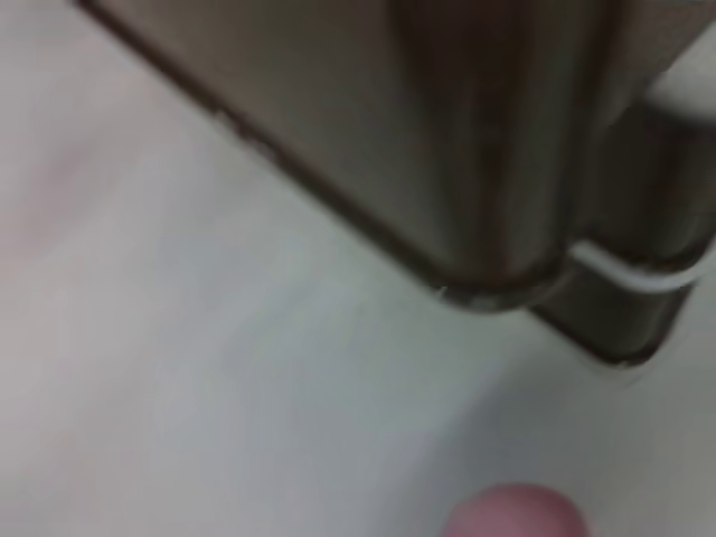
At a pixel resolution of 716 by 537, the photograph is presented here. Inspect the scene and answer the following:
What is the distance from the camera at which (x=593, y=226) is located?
227mm

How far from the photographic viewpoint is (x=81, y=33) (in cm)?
51.3

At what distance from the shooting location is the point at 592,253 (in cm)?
23.9

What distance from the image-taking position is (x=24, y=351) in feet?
1.311

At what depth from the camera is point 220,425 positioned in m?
0.359

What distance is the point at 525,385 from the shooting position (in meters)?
0.334

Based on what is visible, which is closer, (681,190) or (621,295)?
(681,190)

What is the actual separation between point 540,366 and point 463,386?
0.038 m

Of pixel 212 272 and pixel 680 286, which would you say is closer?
pixel 680 286

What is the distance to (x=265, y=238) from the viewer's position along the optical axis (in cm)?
39.6

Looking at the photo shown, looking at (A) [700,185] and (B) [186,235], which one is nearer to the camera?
(A) [700,185]

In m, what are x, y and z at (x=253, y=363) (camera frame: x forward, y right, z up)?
(0.368, -0.046, -0.053)

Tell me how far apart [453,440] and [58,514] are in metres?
0.207

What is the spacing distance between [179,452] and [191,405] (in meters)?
0.024

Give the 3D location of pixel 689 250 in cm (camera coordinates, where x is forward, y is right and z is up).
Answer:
(22.1, 11.0, 0.4)

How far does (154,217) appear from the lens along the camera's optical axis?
0.419m

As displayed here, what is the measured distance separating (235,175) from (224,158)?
16 mm

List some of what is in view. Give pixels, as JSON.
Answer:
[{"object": "peach", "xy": [515, 518]}]
